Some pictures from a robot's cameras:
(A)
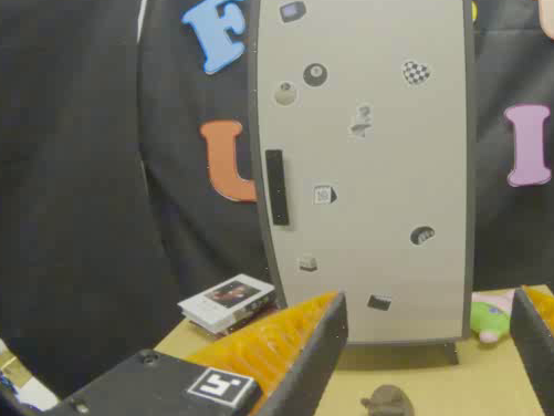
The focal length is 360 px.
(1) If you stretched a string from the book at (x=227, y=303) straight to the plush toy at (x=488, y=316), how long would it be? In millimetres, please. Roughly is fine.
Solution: 688 mm
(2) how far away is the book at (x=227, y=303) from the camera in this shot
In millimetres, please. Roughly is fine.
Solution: 975 mm
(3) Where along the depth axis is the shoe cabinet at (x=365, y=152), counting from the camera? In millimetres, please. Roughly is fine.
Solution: 571 mm
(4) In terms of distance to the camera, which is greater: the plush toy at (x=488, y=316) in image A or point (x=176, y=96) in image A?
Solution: point (x=176, y=96) in image A
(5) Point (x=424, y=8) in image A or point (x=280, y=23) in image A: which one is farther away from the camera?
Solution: point (x=280, y=23) in image A
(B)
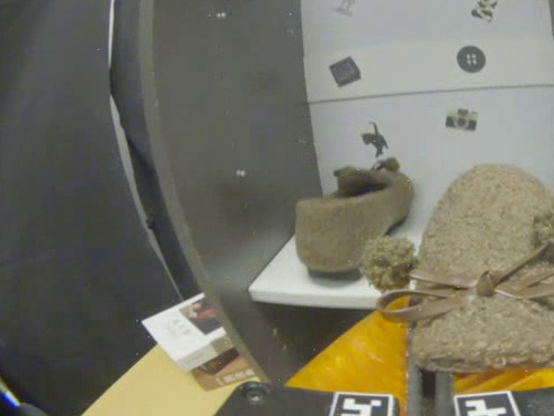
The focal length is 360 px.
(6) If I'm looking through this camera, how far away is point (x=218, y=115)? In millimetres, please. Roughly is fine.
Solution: 311 mm
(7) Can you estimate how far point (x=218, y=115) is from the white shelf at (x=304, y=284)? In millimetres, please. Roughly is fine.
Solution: 189 mm
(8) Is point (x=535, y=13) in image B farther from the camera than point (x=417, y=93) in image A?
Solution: no
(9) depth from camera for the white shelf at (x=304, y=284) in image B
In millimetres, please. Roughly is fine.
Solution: 335 mm
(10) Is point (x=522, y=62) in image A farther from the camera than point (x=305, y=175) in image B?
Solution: yes
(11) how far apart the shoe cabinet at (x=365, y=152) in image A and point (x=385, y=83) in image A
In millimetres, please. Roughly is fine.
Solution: 133 mm
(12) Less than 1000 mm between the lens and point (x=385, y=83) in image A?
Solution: yes
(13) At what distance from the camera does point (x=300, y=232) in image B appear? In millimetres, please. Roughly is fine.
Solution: 320 mm
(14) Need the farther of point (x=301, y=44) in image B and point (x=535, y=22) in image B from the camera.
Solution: point (x=301, y=44) in image B
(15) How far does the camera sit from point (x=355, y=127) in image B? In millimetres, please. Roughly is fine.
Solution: 493 mm
